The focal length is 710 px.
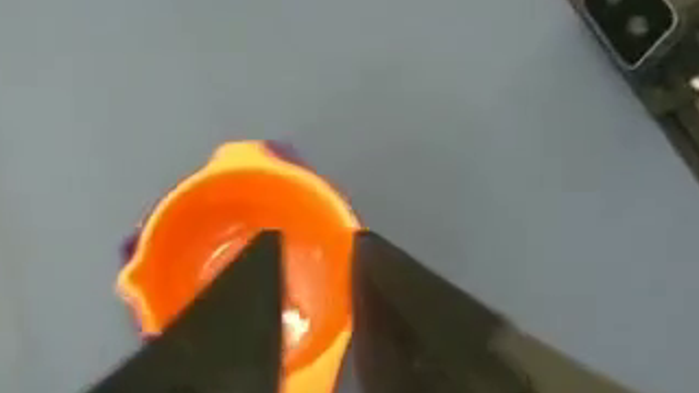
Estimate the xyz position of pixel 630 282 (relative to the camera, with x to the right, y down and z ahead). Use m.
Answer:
(0.119, 0.036, 0.327)

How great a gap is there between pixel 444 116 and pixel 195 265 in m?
0.14

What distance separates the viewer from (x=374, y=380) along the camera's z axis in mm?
91

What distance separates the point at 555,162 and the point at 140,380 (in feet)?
1.00

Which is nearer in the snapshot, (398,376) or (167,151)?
(398,376)

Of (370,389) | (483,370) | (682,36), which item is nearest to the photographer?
(483,370)

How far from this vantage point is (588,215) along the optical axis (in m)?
0.34

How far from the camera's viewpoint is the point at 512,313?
0.32m

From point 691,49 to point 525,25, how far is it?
7.7 cm

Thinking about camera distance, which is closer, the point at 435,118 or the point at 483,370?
the point at 483,370

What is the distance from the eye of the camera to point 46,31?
1.136 ft

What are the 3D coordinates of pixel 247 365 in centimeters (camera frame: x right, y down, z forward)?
(-1.0, 1.6, 6.6)

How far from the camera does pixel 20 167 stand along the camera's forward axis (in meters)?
0.32

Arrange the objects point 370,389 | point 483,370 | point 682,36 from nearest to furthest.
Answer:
point 483,370
point 370,389
point 682,36

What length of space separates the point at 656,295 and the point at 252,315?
0.941 ft

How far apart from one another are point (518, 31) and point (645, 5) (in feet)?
0.21

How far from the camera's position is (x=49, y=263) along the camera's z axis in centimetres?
30.5

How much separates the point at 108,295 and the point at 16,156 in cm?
8.4

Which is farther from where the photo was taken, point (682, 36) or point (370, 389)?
point (682, 36)

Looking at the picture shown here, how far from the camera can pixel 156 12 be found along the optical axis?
355 millimetres

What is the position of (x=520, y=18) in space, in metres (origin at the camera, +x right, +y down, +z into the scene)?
(0.085, -0.091, 0.366)

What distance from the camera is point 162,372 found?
6.3cm

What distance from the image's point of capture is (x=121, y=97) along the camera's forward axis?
0.34 metres
